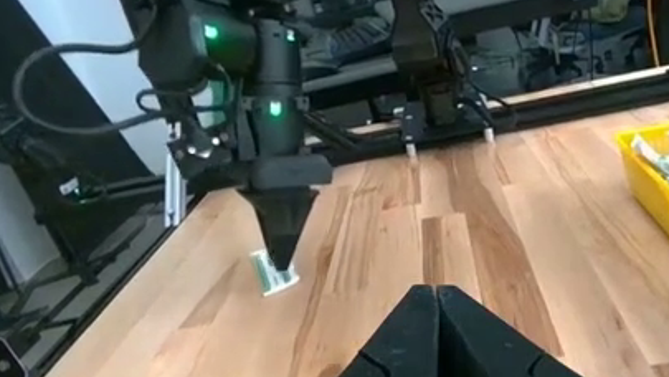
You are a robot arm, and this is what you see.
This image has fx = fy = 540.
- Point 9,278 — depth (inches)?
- 110.1 in
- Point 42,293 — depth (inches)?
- 111.9 in
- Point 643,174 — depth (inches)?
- 15.9 in
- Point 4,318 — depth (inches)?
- 104.7 in
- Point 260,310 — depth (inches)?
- 18.1 in
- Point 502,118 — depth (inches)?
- 29.0 in
